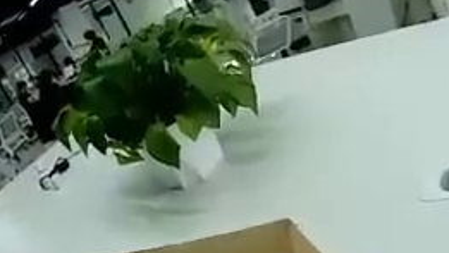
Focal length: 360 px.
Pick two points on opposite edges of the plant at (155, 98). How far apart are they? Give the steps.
Real size ≈ 37.2 cm
Opposite edges: (62, 141), (250, 56)
Size in pixels = √((250 - 62)² + (141 - 56)²) = 206 px
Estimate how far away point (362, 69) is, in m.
0.74
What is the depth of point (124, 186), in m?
0.80
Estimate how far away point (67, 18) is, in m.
5.57
